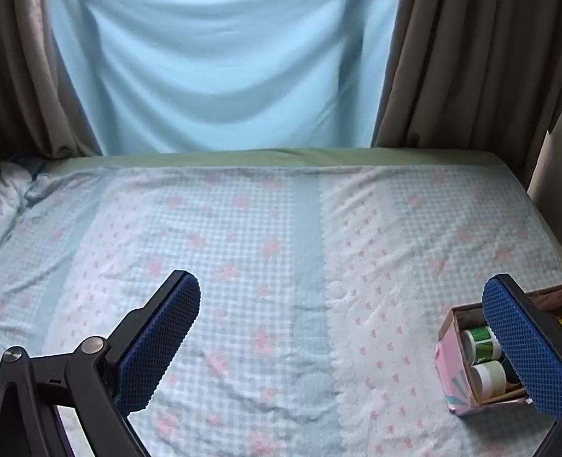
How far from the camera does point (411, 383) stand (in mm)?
501

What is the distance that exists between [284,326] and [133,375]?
0.550 meters

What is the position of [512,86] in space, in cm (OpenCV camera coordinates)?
(70.1, -42.3, 78.3)

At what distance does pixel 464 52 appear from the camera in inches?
29.19

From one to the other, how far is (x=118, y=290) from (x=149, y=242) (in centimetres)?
14.3

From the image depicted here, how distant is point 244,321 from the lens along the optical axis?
2.023ft

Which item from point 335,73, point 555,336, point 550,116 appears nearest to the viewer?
point 555,336

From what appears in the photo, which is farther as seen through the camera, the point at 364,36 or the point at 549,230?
the point at 364,36

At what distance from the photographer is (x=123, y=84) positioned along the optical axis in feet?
3.481

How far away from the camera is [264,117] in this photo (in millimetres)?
1141

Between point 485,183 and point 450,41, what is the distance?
408 mm

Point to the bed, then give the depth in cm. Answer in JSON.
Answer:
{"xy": [260, 254], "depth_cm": 71.9}

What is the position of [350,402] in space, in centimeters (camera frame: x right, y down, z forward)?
(10.0, 29.2, 49.6)

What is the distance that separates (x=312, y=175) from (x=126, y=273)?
527 mm

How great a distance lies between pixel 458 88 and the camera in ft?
2.711

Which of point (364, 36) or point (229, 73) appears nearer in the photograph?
point (364, 36)

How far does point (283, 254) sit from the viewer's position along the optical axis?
0.716m

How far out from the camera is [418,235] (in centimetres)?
71.4

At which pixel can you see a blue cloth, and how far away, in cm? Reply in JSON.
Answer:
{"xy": [222, 52], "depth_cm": 97.7}
